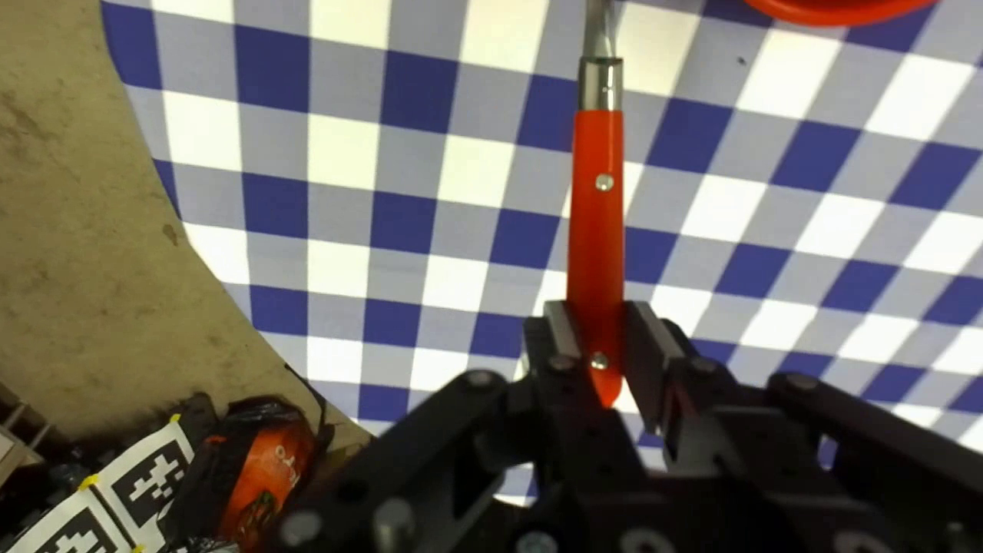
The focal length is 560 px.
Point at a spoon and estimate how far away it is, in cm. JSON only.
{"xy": [596, 207], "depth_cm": 16.0}
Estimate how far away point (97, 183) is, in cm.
116.3
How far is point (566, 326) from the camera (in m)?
0.148
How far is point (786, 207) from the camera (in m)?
0.364
